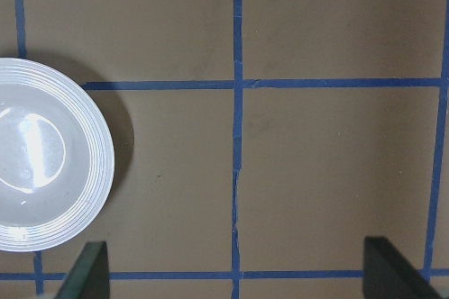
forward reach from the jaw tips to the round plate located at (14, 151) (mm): 327
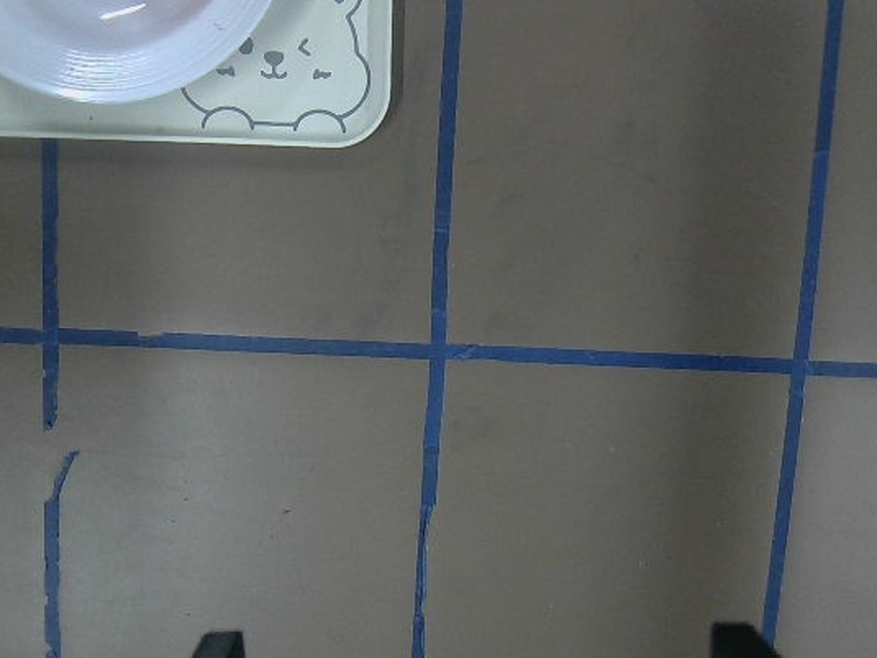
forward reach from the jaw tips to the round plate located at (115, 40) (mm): 315
